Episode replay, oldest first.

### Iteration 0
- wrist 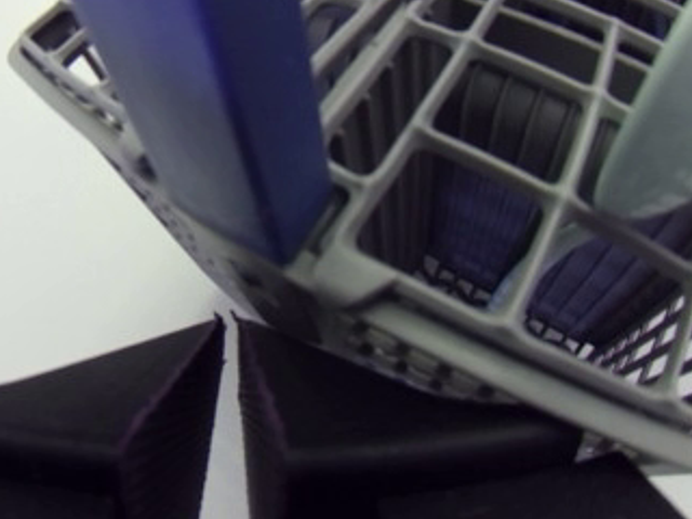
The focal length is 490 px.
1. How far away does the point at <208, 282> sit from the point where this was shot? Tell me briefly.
About 20.1 cm.
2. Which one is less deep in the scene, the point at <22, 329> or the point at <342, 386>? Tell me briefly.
It's the point at <342, 386>.
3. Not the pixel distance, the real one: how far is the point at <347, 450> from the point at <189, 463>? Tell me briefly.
roughly 4.6 cm

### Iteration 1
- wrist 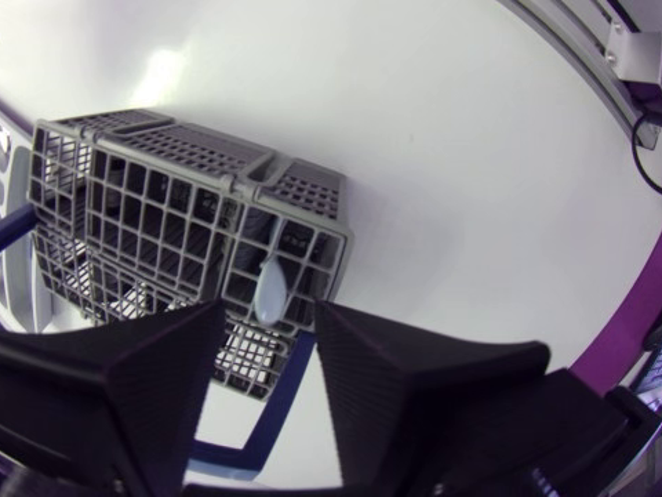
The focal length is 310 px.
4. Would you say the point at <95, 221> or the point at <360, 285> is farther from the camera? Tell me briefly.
The point at <360, 285> lies farther out.
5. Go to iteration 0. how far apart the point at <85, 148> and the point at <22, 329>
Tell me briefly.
Somewhere around 10.9 cm.
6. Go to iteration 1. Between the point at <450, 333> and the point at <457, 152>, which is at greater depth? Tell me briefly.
The point at <450, 333> is further away.
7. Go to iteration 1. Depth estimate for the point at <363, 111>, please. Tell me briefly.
Its depth is about 22.7 cm.
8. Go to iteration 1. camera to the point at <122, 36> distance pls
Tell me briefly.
19.5 cm, roughly.
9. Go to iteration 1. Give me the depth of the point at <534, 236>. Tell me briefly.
Close to 26.2 cm.
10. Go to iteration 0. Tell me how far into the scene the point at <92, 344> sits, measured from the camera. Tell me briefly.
The point at <92, 344> sits about 19.7 cm away.
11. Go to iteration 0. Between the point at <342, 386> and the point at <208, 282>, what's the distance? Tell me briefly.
14.8 cm or so.
